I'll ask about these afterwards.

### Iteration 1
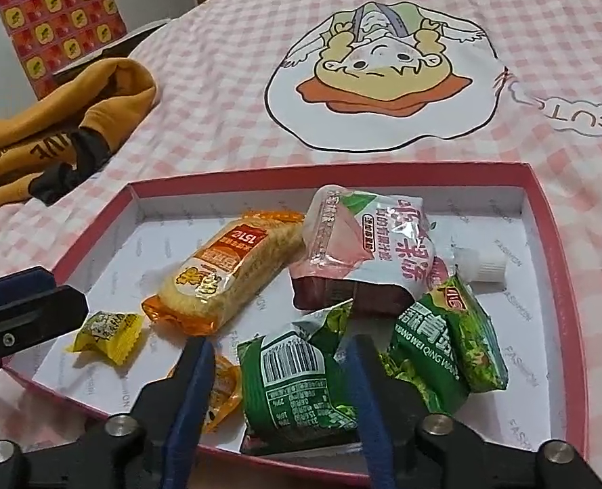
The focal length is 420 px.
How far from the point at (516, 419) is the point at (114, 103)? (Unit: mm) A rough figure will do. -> About 529 millimeters.
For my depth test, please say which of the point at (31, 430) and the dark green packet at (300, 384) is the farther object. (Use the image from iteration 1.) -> The point at (31, 430).
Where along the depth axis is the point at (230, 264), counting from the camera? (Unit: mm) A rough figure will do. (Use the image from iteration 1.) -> About 215 millimeters.

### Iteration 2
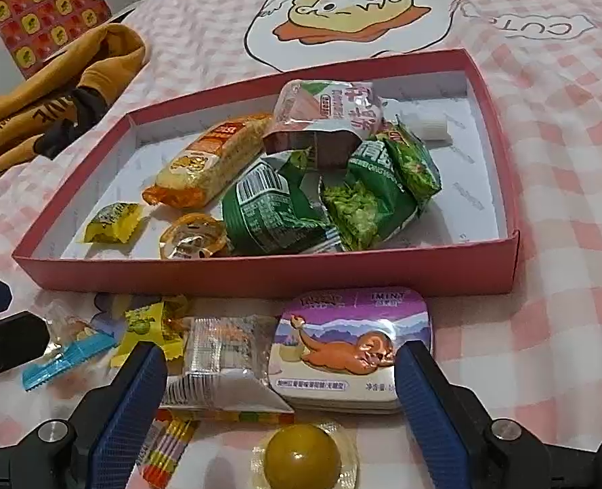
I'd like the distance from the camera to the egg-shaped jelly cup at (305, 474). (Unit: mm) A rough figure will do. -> About 117 millimeters.
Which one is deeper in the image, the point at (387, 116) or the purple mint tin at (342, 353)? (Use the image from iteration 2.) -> The point at (387, 116).
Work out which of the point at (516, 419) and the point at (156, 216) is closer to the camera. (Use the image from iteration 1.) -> The point at (516, 419).
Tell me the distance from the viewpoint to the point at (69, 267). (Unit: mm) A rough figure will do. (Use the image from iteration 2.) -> About 202 millimeters.
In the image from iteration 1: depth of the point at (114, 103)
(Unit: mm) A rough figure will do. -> About 475 millimeters.
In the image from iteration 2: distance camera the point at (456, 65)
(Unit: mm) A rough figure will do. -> About 246 millimeters.
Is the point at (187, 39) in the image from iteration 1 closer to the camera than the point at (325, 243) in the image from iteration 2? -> No.
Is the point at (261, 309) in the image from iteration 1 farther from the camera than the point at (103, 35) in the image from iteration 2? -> No.
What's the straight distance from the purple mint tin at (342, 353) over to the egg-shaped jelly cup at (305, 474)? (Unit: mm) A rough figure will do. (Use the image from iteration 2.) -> About 45 millimeters.
